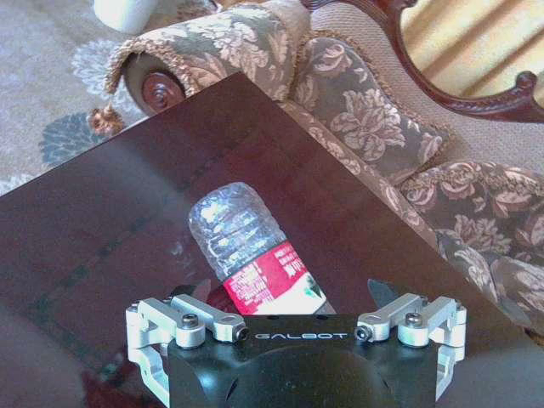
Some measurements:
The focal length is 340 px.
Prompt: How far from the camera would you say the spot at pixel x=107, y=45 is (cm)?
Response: About 153.7 centimetres from the camera.

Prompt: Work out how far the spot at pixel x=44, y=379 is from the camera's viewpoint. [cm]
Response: Roughly 19.4 centimetres.

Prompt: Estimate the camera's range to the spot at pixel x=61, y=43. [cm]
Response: Approximately 140.2 centimetres.

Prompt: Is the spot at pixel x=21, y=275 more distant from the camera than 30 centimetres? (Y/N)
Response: N

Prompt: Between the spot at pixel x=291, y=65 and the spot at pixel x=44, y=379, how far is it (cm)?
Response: That's roughly 122.7 centimetres.

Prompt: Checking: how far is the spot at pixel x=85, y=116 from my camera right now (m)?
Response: Around 1.280 metres.

